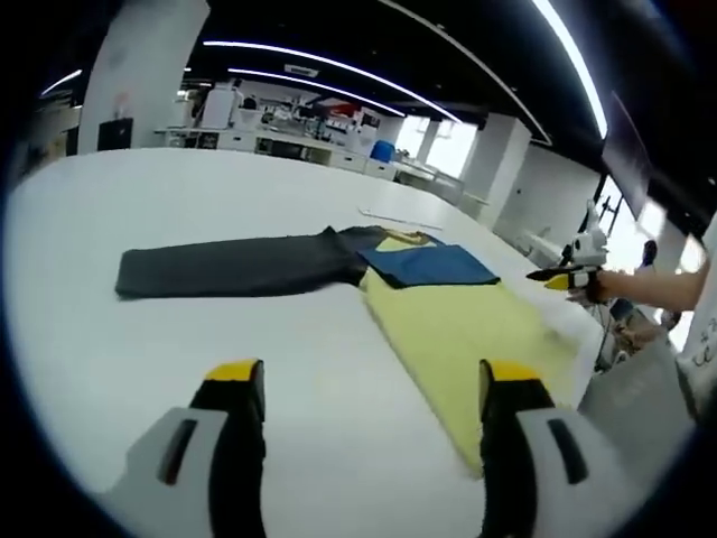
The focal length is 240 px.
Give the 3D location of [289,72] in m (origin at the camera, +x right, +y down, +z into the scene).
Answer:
(-2.139, -5.074, 4.507)

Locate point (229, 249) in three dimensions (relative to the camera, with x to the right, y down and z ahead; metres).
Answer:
(-0.179, -0.017, 0.262)

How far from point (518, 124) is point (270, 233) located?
518.2 centimetres

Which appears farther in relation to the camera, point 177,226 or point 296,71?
point 296,71

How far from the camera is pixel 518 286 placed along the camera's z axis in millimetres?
508

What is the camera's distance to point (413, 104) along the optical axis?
18.872 feet

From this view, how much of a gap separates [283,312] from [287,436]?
0.124 metres

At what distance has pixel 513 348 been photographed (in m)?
0.277

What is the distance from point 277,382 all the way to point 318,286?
0.445 ft

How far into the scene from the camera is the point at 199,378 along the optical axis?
12.4 cm

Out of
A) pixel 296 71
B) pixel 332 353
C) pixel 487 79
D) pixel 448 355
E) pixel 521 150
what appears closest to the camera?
pixel 332 353

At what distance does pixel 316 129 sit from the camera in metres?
5.233

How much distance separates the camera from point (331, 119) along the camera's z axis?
5.421 meters

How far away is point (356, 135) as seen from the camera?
2.393 m

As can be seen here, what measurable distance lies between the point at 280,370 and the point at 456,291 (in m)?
0.299

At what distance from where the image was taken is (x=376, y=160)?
2503 mm

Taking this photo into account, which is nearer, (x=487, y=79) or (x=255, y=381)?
(x=255, y=381)
